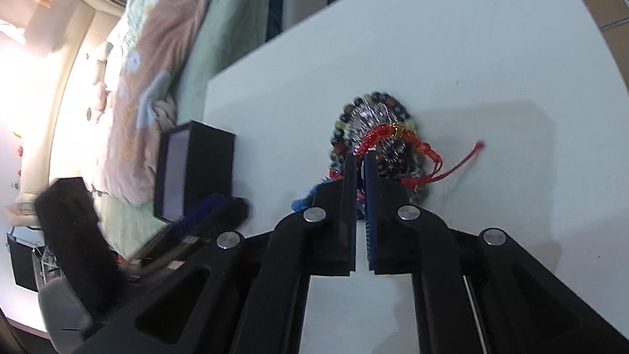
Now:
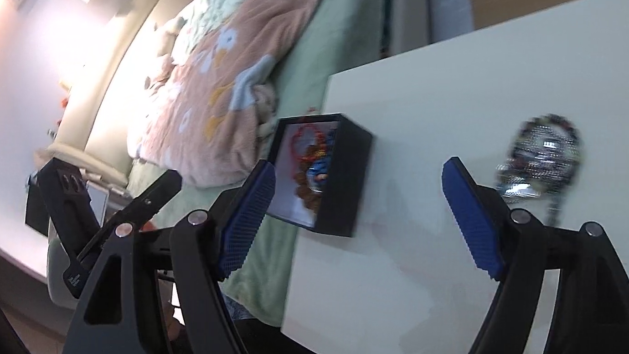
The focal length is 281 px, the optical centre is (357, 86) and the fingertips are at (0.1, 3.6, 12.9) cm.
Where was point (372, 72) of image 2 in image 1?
[239, 73]
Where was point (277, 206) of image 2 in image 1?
[174, 214]
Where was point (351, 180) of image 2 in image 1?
[214, 182]
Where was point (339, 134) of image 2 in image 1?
[190, 142]
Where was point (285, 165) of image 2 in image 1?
[171, 175]
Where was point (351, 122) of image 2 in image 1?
[208, 126]
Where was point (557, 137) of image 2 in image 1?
[374, 115]
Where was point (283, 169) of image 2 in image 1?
[170, 180]
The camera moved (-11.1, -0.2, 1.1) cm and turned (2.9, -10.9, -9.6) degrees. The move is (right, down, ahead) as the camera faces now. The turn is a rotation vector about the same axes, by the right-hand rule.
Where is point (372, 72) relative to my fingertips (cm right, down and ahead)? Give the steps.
Match in image 1: (239, 73)
Lens distortion: too large to triangulate
Estimated depth ~ 36.2 cm
Right of the camera = (x - centre x) * depth / focal length = (372 - 357) * 36.2 / 281 = 1.9 cm
Down from the camera = (y - centre y) * depth / focal length = (72 - 86) * 36.2 / 281 = -1.8 cm
Offset = (right, down, depth) - fingertips = (1.9, -1.8, 36.2) - (0.1, 3.6, 12.9) = (1.8, -5.4, 23.3) cm
Between the fingers? no
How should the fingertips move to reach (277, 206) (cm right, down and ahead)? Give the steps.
Match in image 1: (174, 214)
Lens distortion: too large to triangulate
Estimated depth ~ 30.9 cm
Right of the camera ~ -9.7 cm
Down from the camera ~ 14.6 cm
Offset = (right, down, depth) - fingertips = (-9.7, 14.6, 30.9) - (0.1, 3.6, 12.9) = (-9.8, 11.0, 18.0) cm
Between the fingers? no
